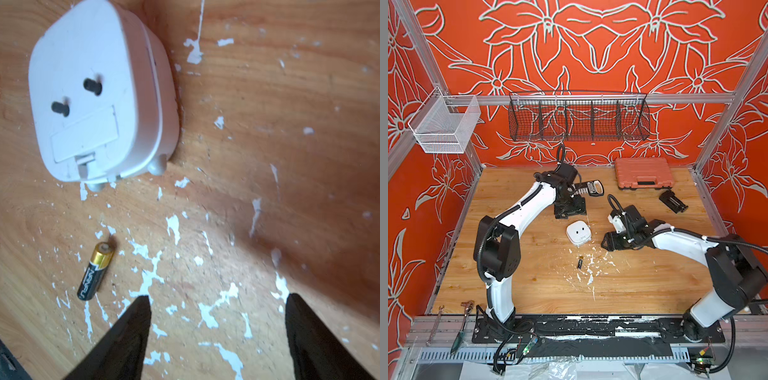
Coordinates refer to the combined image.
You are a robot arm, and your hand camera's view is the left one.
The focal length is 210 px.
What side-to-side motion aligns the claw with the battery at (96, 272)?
Left by 10.0 cm.
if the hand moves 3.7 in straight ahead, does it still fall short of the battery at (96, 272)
No.
